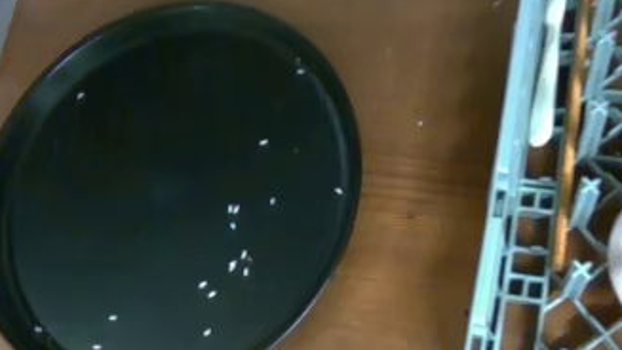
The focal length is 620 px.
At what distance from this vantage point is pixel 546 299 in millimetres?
419

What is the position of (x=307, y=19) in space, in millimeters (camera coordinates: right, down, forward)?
(-2, -145, 592)

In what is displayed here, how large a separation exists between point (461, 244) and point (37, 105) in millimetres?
430

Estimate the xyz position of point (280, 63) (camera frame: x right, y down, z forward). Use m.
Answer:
(-0.026, -0.101, 0.577)

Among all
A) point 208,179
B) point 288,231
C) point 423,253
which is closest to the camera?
point 423,253

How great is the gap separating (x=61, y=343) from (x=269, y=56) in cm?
31.0

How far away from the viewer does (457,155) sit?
19.63 inches

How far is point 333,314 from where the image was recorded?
0.481 meters

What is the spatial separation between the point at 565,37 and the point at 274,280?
30.8 cm

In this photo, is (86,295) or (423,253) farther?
(86,295)

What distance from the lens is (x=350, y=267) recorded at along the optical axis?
491mm

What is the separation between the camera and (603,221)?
431mm

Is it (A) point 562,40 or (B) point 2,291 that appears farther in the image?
(B) point 2,291

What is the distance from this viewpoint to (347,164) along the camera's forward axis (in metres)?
0.508

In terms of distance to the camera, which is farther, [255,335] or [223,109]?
[223,109]

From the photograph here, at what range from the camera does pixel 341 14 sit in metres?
0.583

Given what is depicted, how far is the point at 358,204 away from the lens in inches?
19.97

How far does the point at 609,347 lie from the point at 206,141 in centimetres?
37.3

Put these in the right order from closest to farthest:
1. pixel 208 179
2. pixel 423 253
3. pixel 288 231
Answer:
pixel 423 253
pixel 288 231
pixel 208 179

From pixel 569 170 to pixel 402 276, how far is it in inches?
5.88

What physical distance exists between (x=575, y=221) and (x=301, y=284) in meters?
0.214

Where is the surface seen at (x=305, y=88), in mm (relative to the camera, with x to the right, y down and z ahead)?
(-3, -76, 558)

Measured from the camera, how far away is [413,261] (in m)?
0.477
